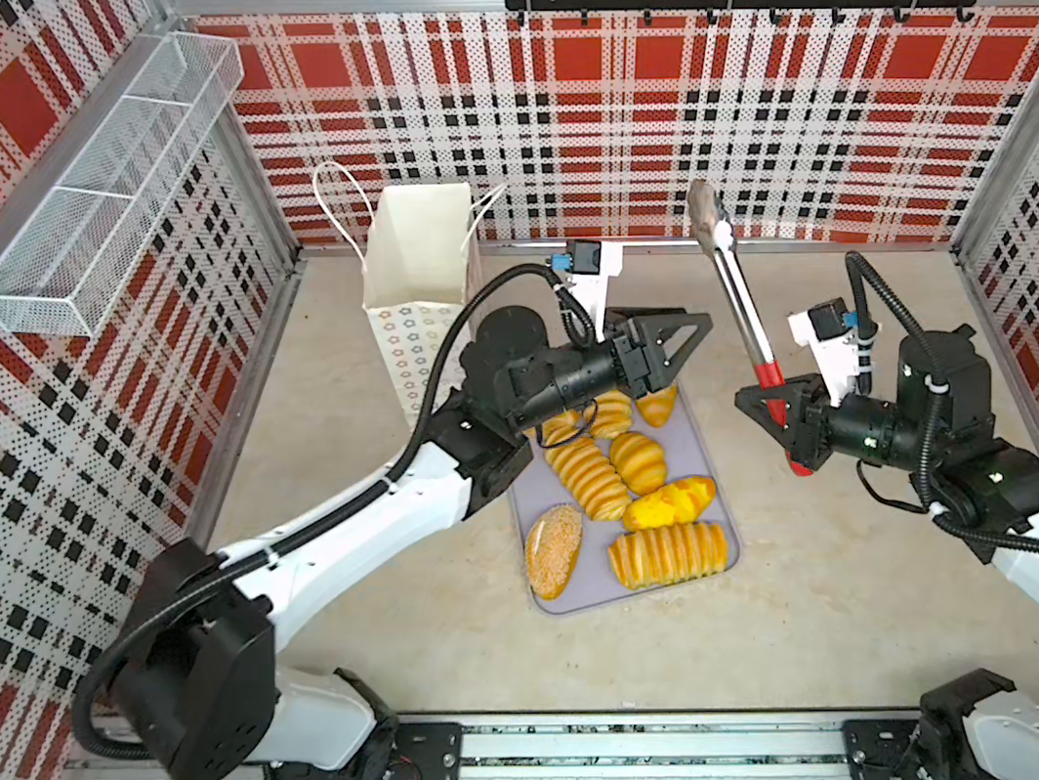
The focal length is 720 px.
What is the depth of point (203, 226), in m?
1.03
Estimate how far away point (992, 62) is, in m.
1.00
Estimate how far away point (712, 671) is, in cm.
81.4
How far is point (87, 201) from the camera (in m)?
0.75
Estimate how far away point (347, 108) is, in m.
1.06
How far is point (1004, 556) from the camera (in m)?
0.52
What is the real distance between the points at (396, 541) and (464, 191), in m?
0.53
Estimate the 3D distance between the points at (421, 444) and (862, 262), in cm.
37.0
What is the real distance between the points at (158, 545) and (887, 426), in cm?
89.0
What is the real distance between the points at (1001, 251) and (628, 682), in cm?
90.2
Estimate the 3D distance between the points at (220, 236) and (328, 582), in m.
0.78
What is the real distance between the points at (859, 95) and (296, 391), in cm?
94.0
